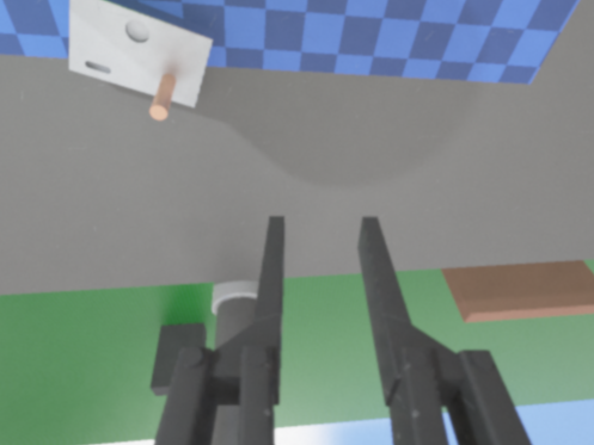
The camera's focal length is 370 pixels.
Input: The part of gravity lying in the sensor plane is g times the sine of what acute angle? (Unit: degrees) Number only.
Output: 49
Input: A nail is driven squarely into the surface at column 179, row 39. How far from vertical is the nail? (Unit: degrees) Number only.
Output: 0
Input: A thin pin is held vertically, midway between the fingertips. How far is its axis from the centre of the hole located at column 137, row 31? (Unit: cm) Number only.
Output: 11
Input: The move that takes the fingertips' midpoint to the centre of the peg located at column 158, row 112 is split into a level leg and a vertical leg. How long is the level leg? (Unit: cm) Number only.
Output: 10
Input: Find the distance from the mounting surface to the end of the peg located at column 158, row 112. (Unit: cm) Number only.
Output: 5
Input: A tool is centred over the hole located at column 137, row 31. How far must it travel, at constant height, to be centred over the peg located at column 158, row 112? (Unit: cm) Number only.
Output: 4
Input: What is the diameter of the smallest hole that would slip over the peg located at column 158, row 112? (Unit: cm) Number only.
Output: 1
